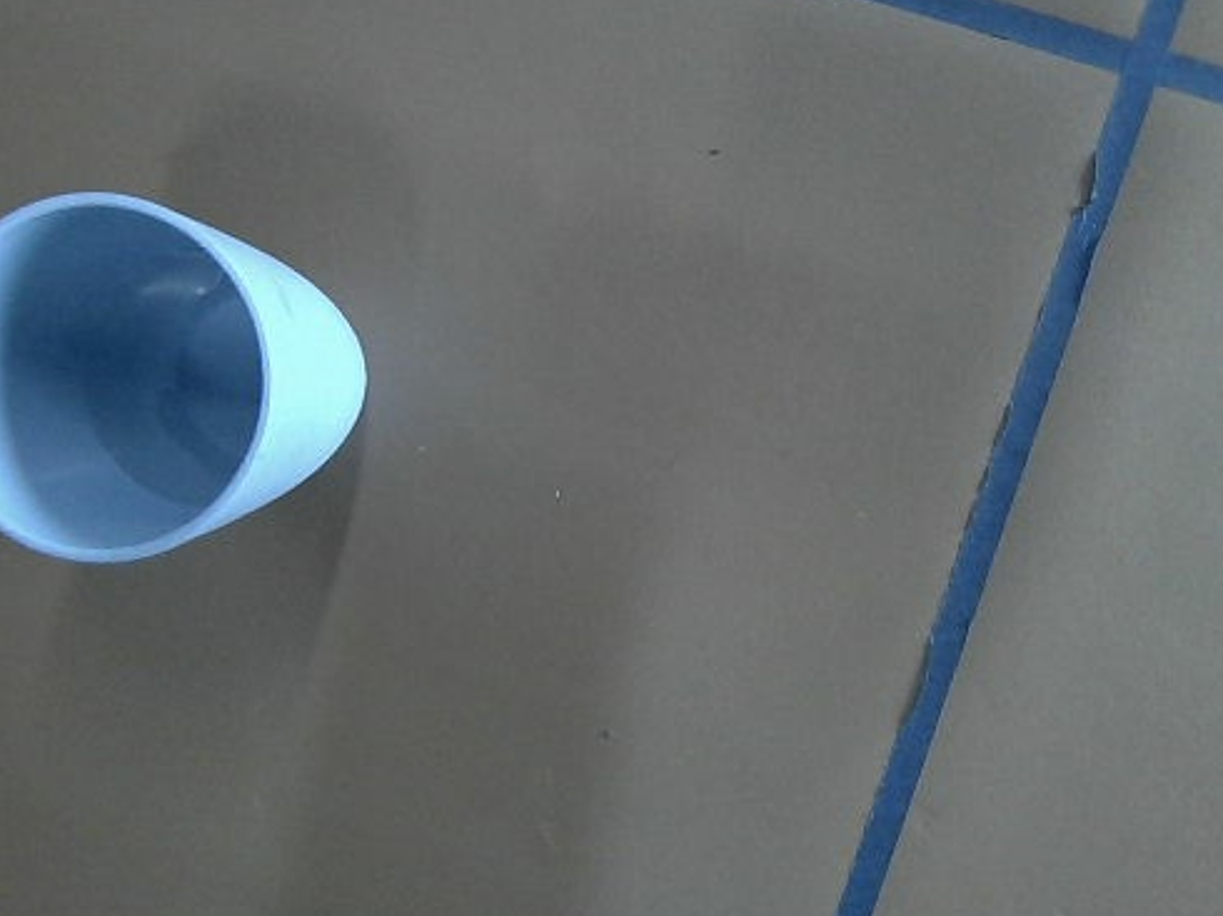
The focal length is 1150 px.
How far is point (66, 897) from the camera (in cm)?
36.1
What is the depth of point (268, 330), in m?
0.246
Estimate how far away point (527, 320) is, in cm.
34.5
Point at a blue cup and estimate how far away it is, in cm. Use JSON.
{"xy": [131, 375], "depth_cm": 31.9}
